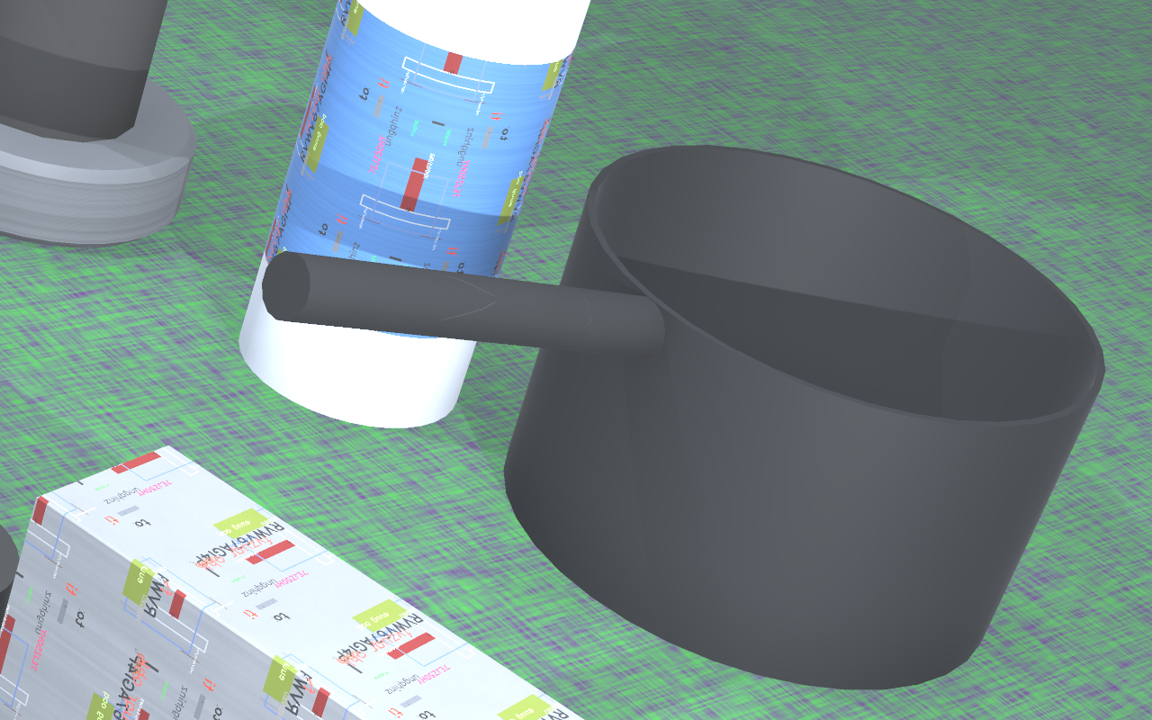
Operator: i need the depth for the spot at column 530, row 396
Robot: 47.1 inches
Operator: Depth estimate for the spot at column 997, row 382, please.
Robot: 49.5 inches
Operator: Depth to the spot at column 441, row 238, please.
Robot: 46.5 inches
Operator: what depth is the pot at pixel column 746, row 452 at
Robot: 43.6 inches
